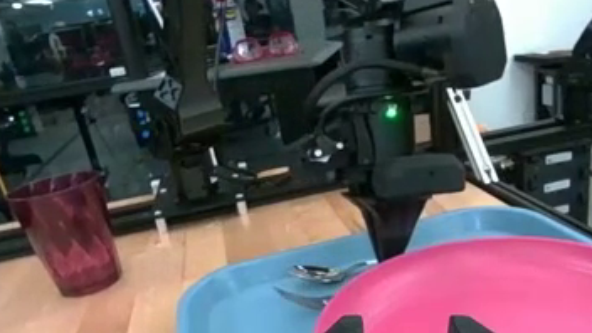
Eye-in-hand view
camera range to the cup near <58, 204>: 53.6 cm.
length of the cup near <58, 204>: 12.6 cm.
